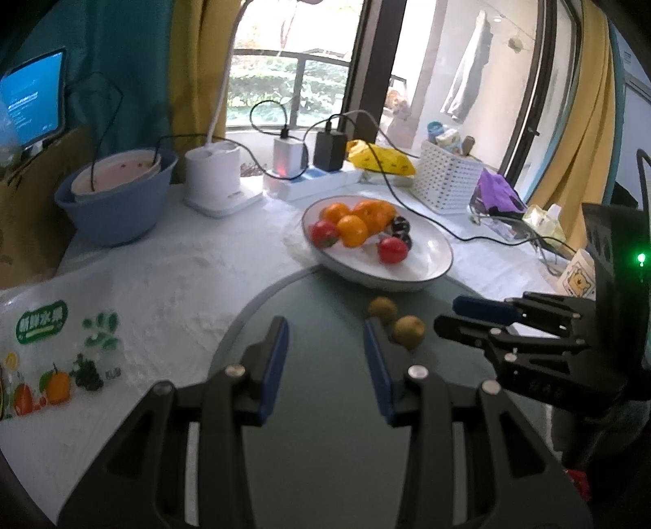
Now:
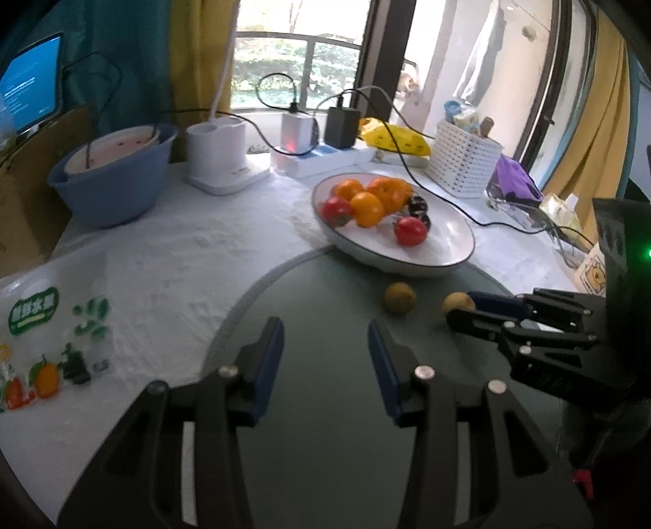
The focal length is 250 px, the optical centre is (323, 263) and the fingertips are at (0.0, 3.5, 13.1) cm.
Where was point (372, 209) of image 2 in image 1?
[357, 231]
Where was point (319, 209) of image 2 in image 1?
[308, 231]
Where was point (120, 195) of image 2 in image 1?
[124, 217]
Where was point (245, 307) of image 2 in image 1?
[244, 320]
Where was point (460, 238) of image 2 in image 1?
[439, 254]
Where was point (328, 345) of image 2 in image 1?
[320, 354]
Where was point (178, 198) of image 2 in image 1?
[178, 220]
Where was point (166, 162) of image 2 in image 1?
[167, 187]
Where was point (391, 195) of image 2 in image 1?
[374, 217]
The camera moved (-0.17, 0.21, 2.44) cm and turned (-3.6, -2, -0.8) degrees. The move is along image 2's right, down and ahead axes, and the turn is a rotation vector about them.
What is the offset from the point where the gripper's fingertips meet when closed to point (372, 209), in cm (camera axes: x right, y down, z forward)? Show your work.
Same point in image 1: (357, 231)
Lens distortion: small
With the camera's turn undone = (357, 231) rotated by (3.6, 2, 0.8) degrees = (367, 215)
Parallax in y = 215 − 209 = 6 px, too small to triangulate
Estimated depth ≈ 23.8 cm
Right of the camera ≈ 4.8 cm
Down from the camera ≈ -5.3 cm
From the fingertips = (right, down, depth) − fingertips = (4.8, -5.3, 23.8) − (0.0, 3.5, 13.1) = (4.8, -8.8, 10.7) cm
Would closing now pinch that exact spot? no
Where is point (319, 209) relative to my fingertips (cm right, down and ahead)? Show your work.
Same point in image 1: (308, 231)
Lens distortion: small
With the camera's turn undone = (308, 231) rotated by (3.6, 2, 0.8) degrees = (317, 215)
Parallax in y = 215 − 209 = 6 px, too small to triangulate
Estimated depth ≈ 22.7 cm
Right of the camera = (x − centre x) × depth / focal length = (319 − 323) × 22.7 / 250 = -0.4 cm
Down from the camera = (y − centre y) × depth / focal length = (209 − 263) × 22.7 / 250 = -4.9 cm
From the fingertips = (right, down, depth) − fingertips = (-0.4, -4.9, 22.7) − (0.0, 3.5, 13.1) = (-0.4, -8.4, 9.6) cm
Would closing now pinch that exact spot? no
